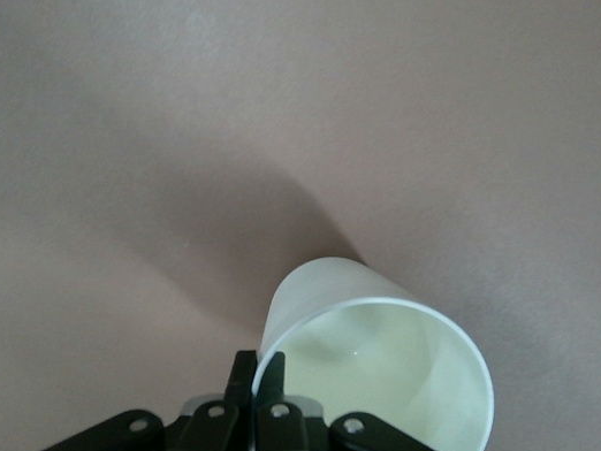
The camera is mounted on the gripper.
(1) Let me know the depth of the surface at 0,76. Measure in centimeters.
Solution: Measured from the camera, the surface at 0,76 is 19.3 cm away.
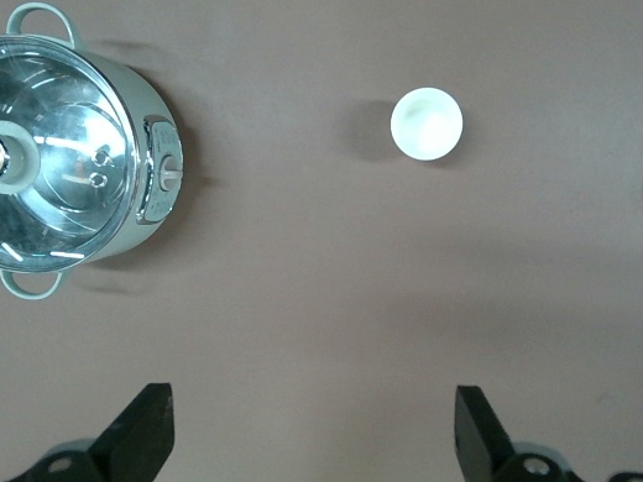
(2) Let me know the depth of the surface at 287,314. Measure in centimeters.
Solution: Measured from the camera, the surface at 287,314 is 64.4 cm away.
